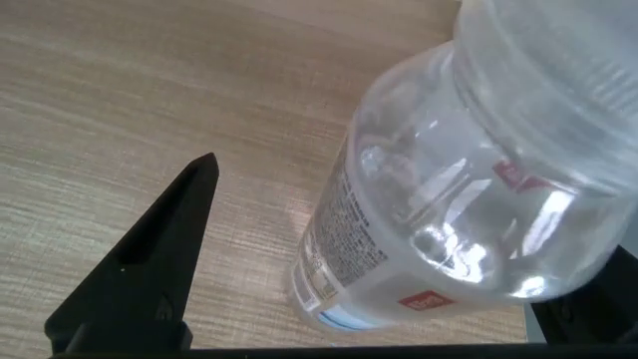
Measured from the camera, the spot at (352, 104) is 25.1cm away.
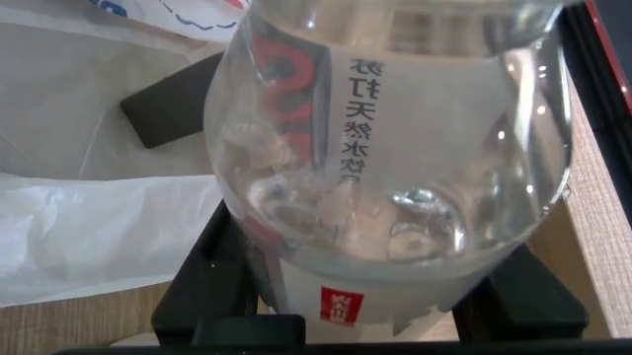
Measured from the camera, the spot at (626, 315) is 17.2cm away.
